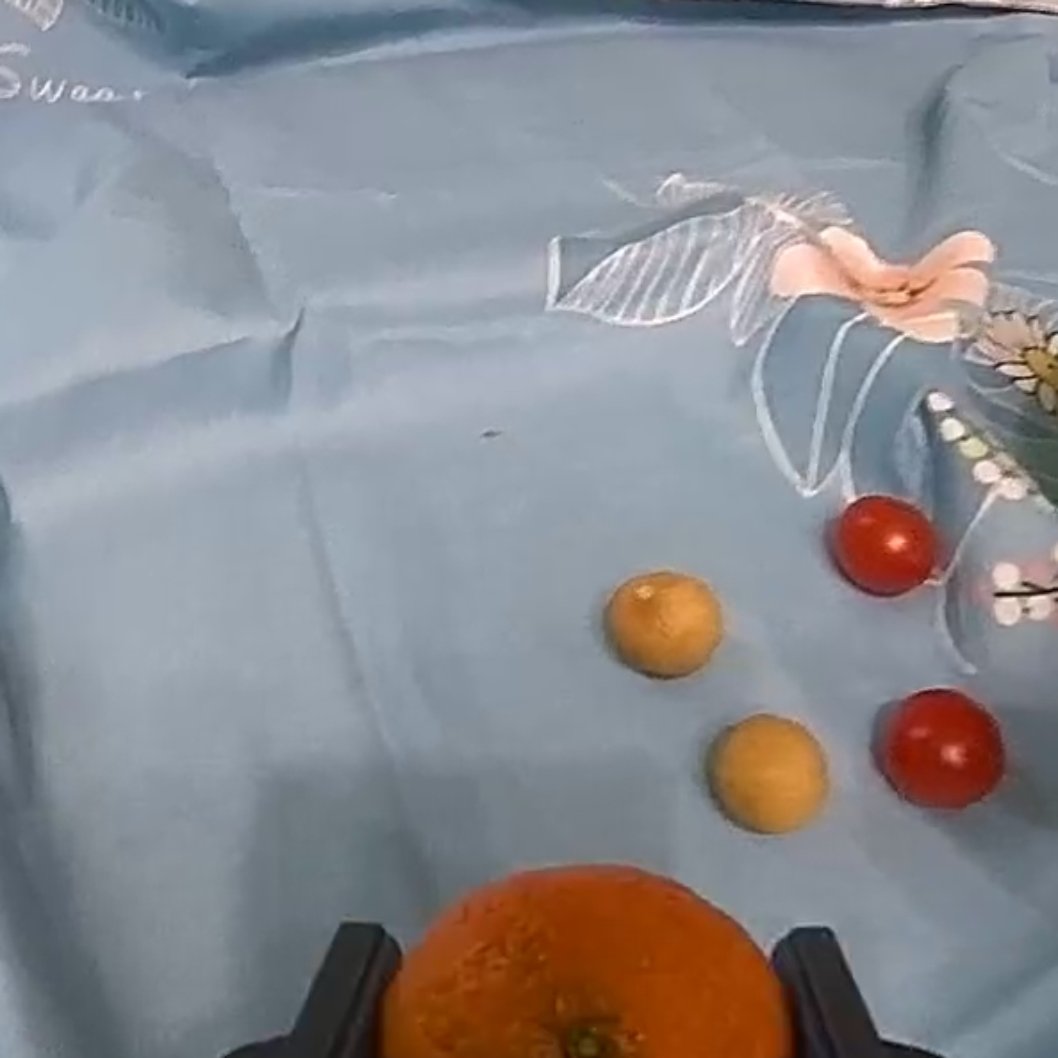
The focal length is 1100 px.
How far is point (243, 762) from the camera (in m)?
0.243
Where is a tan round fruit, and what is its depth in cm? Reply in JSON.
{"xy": [769, 775], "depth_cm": 24.0}
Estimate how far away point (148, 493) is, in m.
0.287
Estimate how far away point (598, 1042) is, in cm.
9.0
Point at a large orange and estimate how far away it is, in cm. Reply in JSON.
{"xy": [580, 1032], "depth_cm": 9.1}
